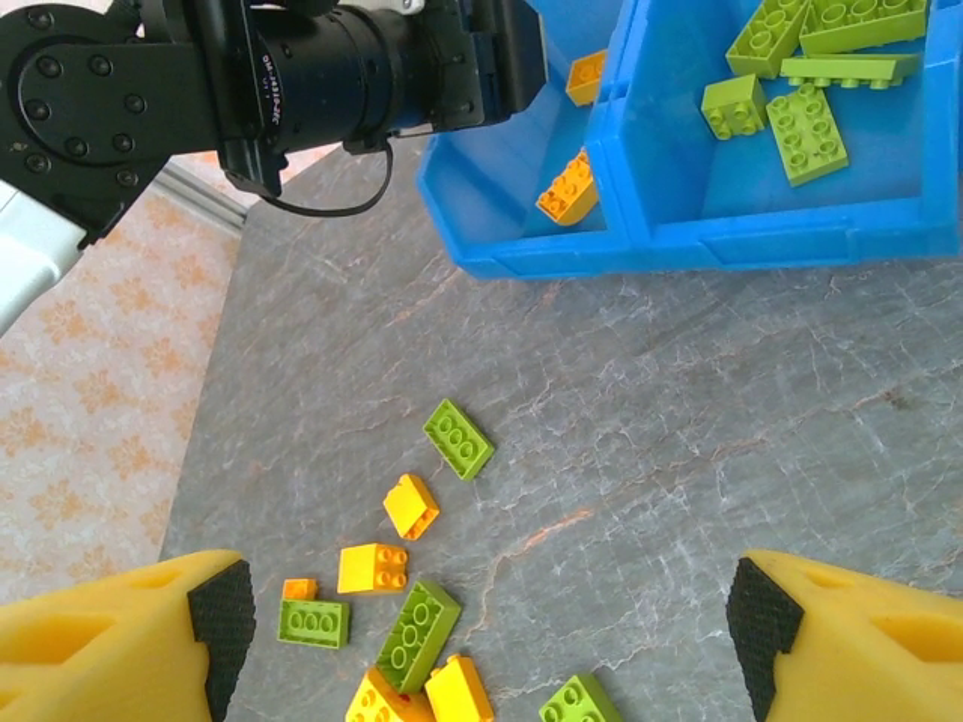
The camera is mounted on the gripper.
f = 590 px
Q: Is the gripper currently left of the blue bin at (689, 202)? Answer yes or no.
A: yes
Q: do the fingertips undershoot the blue bin at (689, 202) when the gripper goes 730 mm forward? Answer yes or no.
A: no
Q: Locate the olive-green lego at (733, 104) first; is the green brick at (423, 627) on its left or right side in the image?
A: left
